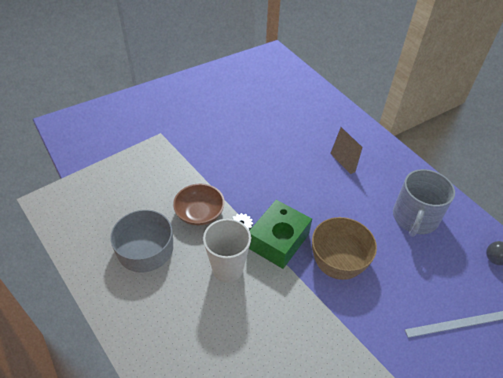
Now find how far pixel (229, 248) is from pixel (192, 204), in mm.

Approx. 130mm.

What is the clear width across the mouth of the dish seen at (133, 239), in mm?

Approx. 94mm.

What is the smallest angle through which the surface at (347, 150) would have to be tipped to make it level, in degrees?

Approx. 79°.

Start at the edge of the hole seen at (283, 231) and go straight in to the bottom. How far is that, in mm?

Approx. 19mm.

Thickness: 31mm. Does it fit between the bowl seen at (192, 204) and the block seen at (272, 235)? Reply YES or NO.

YES.

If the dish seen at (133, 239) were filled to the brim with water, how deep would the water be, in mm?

Approx. 34mm.

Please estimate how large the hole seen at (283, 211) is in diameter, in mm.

Approx. 13mm.

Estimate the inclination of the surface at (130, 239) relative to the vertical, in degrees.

Approx. 90°.

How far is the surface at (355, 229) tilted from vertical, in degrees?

Approx. 11°.

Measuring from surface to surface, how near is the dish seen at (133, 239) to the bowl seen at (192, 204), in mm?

Approx. 23mm.

